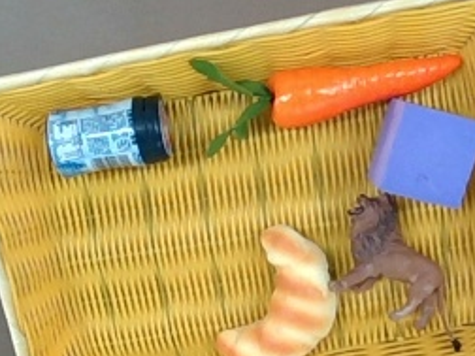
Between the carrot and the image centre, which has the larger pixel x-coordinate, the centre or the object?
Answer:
The object
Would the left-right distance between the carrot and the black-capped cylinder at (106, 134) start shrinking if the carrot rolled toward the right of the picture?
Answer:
No
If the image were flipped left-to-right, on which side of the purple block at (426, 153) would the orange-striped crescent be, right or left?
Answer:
Right
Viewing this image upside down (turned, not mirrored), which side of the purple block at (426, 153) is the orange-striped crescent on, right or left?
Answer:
Right
